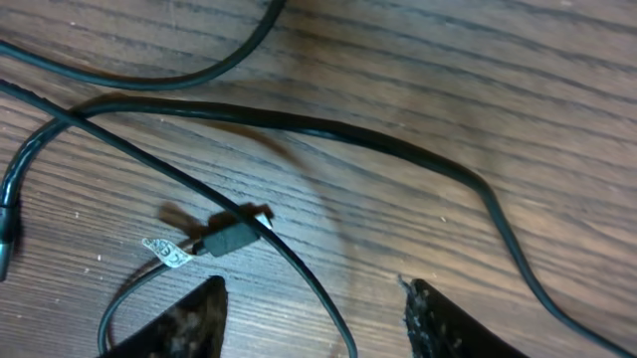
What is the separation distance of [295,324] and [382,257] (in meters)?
0.06

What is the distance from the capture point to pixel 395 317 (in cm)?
16.2

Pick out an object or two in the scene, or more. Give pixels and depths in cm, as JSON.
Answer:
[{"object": "plug", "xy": [231, 239], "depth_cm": 13.2}]

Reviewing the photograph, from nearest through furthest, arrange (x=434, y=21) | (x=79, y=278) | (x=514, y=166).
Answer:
1. (x=434, y=21)
2. (x=514, y=166)
3. (x=79, y=278)

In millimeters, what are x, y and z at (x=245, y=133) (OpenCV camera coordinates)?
(-26, -16, 116)

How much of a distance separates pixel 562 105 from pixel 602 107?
15 mm

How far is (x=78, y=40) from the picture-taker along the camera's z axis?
10.0 centimetres

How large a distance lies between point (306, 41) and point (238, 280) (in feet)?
0.35

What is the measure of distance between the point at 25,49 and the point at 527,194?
185 mm

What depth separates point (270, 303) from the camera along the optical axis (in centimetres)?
15.6

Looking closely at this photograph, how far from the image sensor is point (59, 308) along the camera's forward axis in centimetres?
15.6

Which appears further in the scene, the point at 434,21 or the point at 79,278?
the point at 79,278

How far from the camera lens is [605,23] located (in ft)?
0.33

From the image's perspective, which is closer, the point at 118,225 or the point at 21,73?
the point at 21,73

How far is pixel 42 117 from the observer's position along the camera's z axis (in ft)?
0.37

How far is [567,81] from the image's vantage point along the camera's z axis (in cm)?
10.9

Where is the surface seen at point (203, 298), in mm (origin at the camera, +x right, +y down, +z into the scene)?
(-28, 28, 77)

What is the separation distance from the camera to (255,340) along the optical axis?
0.553ft
